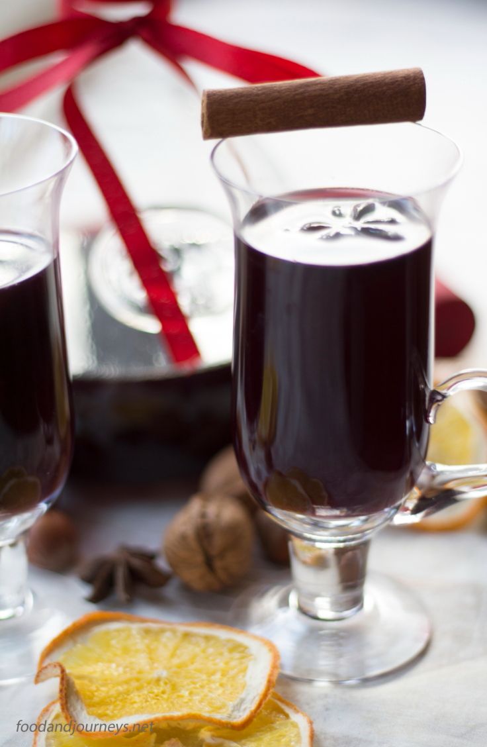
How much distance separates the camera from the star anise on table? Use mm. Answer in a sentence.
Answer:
The star anise on table sits about 545 mm away.
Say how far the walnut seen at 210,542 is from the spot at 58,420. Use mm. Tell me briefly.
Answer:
Somewhere around 70 mm.
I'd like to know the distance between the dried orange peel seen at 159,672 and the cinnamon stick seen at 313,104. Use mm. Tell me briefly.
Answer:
Roughly 173 mm.
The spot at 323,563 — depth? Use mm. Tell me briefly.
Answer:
Roughly 526 mm from the viewpoint.
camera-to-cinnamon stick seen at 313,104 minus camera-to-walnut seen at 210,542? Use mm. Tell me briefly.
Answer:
-74 mm.
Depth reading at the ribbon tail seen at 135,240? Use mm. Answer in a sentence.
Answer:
I'd say 561 mm.
